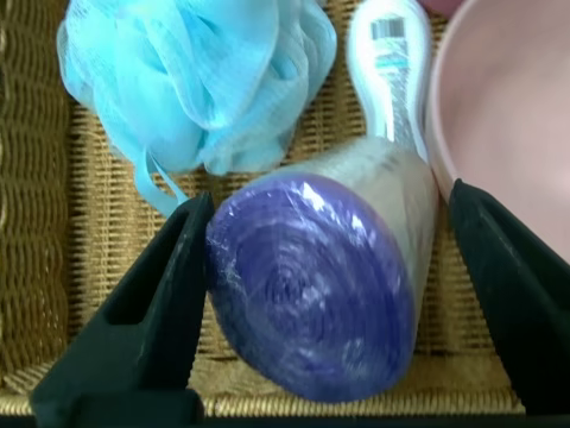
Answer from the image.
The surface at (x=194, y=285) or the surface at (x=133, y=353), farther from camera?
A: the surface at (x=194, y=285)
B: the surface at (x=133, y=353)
A
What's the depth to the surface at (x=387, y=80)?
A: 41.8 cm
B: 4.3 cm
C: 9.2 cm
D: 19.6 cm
D
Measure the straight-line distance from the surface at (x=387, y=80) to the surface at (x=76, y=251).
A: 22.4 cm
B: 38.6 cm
A
